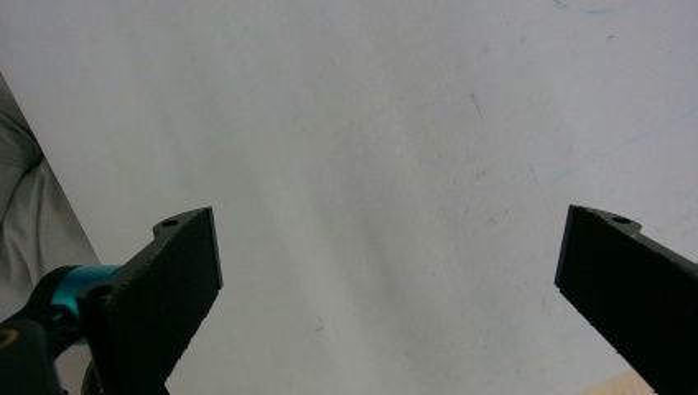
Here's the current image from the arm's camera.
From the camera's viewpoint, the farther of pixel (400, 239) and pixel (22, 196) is pixel (22, 196).
